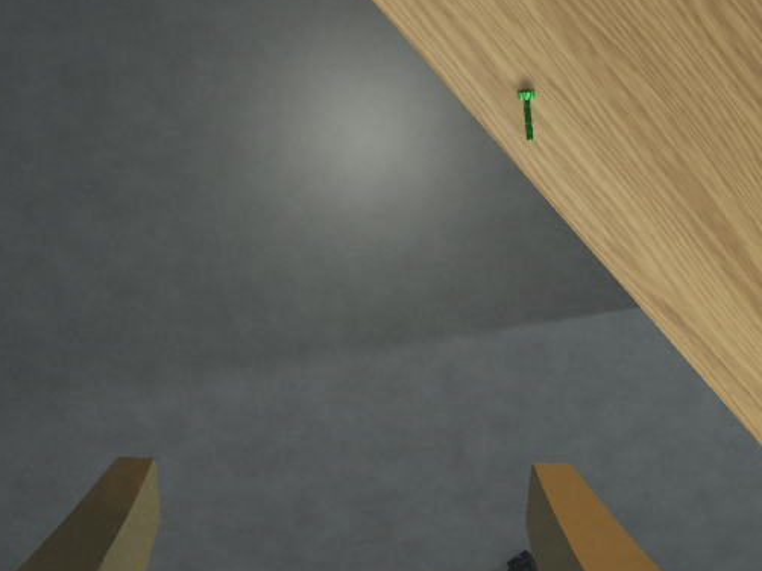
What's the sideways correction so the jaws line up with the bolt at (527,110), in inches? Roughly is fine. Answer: Maybe 4 inches to the right.
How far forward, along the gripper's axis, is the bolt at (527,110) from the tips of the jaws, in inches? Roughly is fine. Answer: Something like 11 inches.
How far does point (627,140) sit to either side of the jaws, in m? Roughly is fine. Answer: Probably 0.16 metres to the right.
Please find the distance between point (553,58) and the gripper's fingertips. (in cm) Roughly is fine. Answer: It's 31 centimetres.
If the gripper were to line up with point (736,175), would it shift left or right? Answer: Right.
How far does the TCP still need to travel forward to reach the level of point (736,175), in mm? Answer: Approx. 290 millimetres.
